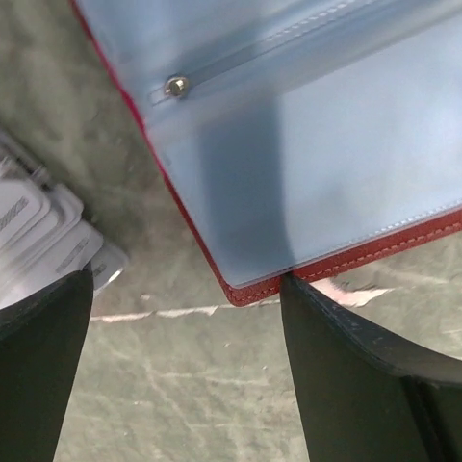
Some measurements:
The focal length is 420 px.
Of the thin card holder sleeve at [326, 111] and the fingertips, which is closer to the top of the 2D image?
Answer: the thin card holder sleeve at [326, 111]
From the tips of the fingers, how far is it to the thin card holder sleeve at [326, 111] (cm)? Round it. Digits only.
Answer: 7
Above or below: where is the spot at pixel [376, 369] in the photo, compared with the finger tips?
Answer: below
